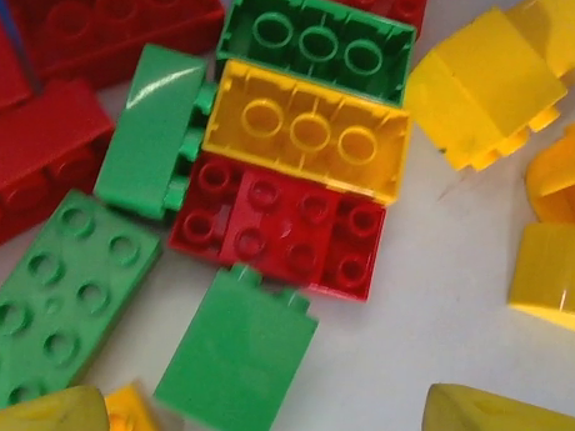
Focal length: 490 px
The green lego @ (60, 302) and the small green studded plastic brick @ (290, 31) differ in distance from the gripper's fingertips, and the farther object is the small green studded plastic brick.
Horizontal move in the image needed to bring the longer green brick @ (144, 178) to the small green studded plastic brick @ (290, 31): right.
